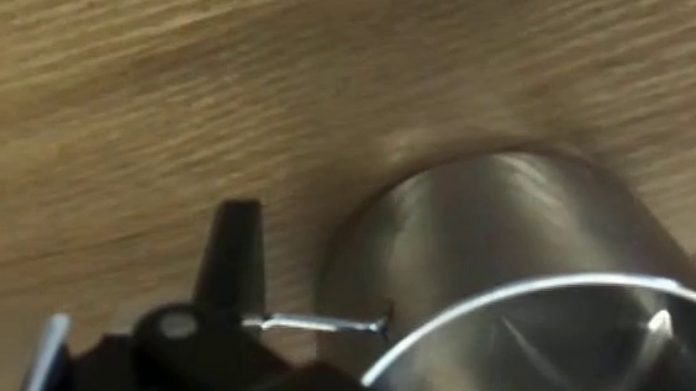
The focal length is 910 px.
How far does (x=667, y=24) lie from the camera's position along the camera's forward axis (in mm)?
199

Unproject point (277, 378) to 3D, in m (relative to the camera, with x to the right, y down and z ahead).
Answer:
(-0.008, 0.019, 0.099)

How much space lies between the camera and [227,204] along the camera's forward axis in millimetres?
152

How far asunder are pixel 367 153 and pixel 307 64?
25 millimetres

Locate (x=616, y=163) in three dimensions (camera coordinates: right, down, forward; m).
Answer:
(0.063, -0.008, 0.213)

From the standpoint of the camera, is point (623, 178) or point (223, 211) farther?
point (623, 178)

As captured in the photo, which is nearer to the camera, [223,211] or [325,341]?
[223,211]

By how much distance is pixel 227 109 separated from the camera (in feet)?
0.67

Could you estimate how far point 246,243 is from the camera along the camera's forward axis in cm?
13.9

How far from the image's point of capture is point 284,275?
222 mm

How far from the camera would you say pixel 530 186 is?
0.650ft

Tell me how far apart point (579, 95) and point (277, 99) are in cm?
6.9

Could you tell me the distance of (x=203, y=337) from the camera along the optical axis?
0.11 meters

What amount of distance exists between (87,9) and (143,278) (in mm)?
66

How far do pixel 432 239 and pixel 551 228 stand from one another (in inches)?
0.97

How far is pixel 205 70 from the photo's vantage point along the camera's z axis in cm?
20.2

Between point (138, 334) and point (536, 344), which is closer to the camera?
point (138, 334)

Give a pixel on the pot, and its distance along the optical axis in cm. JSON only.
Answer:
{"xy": [491, 225], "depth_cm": 18.7}
